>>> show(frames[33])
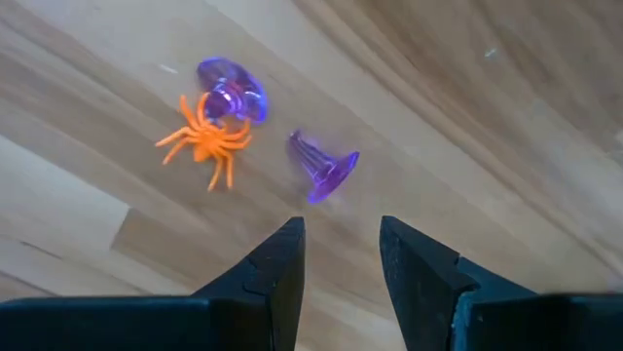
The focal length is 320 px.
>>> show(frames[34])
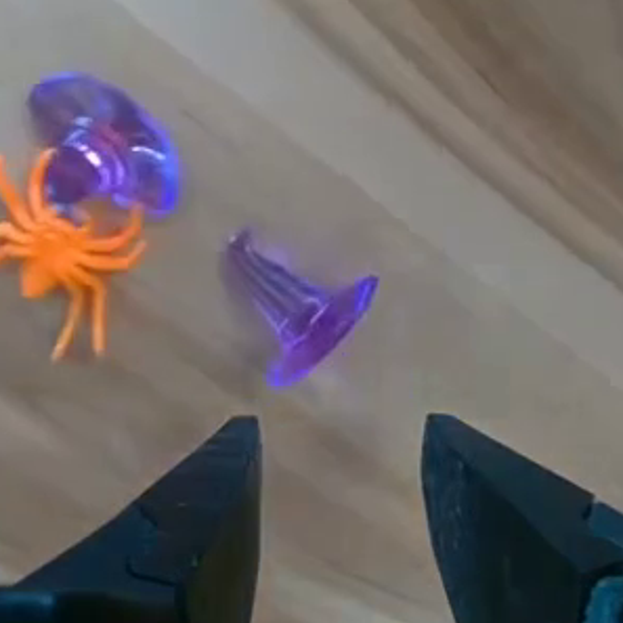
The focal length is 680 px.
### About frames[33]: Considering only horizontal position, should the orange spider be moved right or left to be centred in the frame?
Right

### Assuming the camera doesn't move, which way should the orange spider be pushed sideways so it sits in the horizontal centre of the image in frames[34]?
Right

